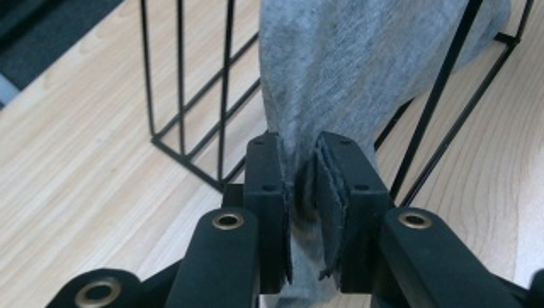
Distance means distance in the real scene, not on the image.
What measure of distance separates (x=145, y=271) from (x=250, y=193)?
0.153 meters

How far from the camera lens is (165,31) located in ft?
1.018

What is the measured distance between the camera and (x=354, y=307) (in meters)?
0.180

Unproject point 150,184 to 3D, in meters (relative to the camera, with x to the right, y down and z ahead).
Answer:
(-0.078, 0.020, 0.236)

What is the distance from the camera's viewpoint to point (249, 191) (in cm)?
8.2

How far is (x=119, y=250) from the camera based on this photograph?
21.6cm

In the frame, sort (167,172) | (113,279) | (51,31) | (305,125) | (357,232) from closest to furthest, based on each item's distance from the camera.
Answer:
1. (113,279)
2. (357,232)
3. (305,125)
4. (167,172)
5. (51,31)

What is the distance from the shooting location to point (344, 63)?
0.119 meters

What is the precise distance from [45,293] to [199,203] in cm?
10.3

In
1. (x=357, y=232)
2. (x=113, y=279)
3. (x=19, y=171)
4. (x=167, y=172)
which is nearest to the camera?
(x=113, y=279)

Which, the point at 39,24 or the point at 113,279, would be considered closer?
the point at 113,279

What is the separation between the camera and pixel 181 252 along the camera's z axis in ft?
0.685

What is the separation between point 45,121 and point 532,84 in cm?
33.8

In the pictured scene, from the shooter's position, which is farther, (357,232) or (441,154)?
(441,154)

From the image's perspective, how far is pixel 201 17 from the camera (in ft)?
1.022

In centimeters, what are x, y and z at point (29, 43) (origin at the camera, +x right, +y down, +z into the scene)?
(-93.1, -42.3, 142.7)

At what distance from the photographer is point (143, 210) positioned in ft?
0.745

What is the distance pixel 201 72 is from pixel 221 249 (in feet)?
0.757

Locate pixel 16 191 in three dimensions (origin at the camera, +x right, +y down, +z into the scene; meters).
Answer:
(-0.176, 0.026, 0.251)

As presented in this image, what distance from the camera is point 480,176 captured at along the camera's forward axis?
7.98 inches

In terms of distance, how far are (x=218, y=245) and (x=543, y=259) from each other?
0.183 meters

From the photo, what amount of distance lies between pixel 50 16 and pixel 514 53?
1.704m

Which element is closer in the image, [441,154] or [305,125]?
[305,125]
